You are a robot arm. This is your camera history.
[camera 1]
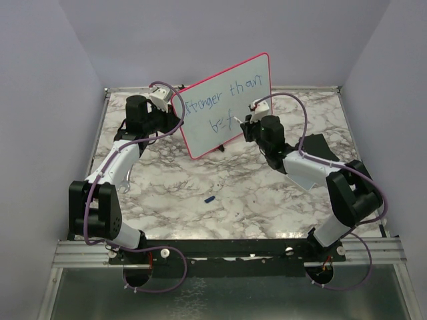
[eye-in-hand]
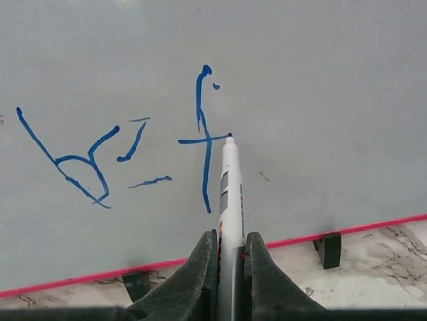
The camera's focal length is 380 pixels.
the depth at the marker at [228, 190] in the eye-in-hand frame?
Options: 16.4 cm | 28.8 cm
16.4 cm
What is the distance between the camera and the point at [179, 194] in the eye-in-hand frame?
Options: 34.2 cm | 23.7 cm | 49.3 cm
23.7 cm
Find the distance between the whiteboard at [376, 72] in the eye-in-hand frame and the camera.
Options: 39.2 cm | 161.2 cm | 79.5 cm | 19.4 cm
19.4 cm
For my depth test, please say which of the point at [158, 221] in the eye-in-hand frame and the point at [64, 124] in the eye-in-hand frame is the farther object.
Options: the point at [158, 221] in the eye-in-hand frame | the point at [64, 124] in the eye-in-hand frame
the point at [158, 221] in the eye-in-hand frame
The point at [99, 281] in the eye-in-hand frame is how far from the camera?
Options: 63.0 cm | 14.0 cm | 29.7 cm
29.7 cm
